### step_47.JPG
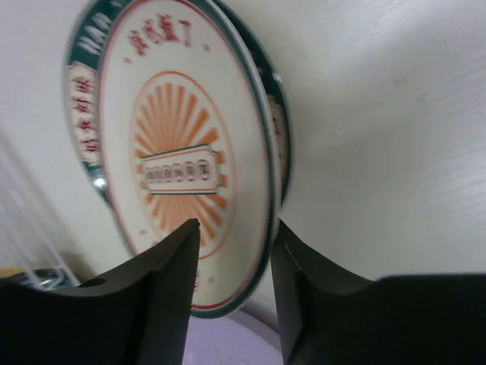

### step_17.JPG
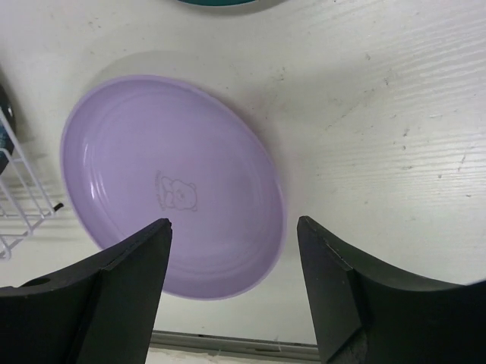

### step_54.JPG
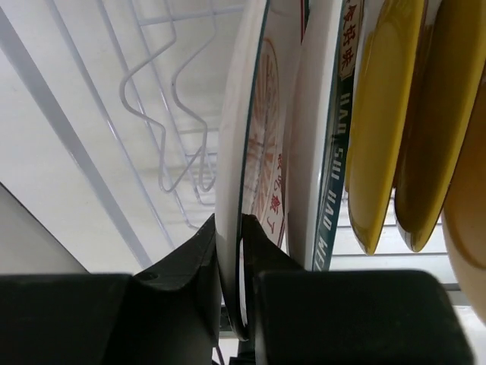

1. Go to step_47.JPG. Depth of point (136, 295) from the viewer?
6.6 cm
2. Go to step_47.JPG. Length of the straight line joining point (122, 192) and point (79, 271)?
23.1 cm
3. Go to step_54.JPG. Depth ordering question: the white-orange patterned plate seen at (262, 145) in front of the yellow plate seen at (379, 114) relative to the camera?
no
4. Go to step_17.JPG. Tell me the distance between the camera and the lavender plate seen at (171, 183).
25.4 cm
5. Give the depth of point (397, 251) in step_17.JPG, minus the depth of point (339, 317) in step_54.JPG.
19.4 cm
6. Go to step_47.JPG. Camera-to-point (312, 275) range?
7.6 cm
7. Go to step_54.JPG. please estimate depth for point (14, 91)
26.3 cm
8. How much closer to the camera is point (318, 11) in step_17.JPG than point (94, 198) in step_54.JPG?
17.6 cm
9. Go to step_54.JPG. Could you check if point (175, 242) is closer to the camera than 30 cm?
no
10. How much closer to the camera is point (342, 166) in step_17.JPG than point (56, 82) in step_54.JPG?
4.5 cm
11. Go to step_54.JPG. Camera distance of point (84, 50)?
23.3 cm
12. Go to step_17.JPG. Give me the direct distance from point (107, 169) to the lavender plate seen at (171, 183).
6.5 cm
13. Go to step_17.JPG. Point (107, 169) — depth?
26.9 cm
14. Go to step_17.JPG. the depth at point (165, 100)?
22.4 cm
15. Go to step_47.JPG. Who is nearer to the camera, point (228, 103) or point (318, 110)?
point (228, 103)
